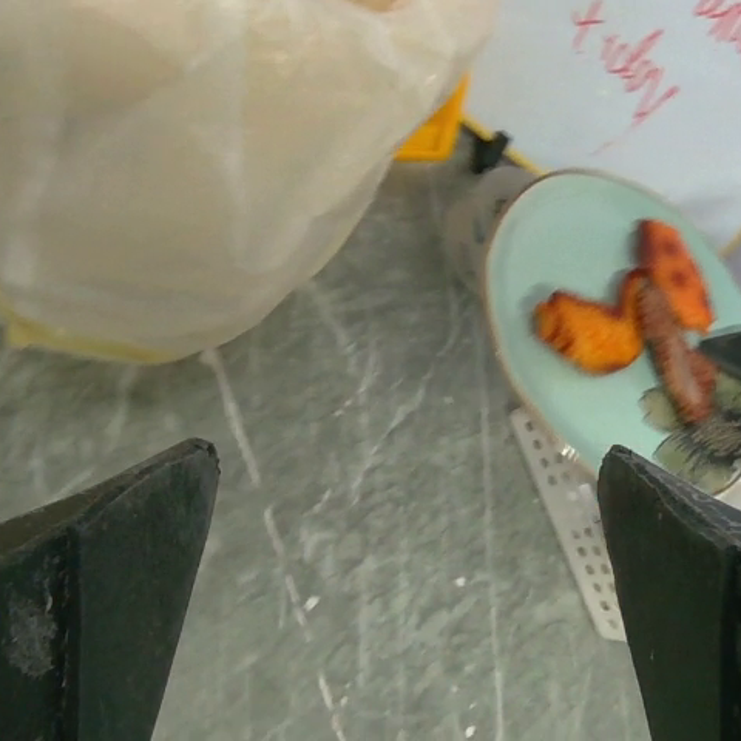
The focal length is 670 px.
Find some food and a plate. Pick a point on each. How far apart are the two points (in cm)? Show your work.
Food: pixel (667, 263), depth: about 38.7 cm
Plate: pixel (562, 238), depth: about 37.1 cm
Offset across the image: about 6.5 cm
Depth offset = 38.7 - 37.1 = 1.6 cm
Straight-line distance = sqrt(offset across the image^2 + depth offset^2) = sqrt(6.5^2 + 1.6^2) = 6.7 cm
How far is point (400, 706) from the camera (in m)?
0.414
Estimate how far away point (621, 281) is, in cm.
38.5
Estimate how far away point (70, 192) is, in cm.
21.1
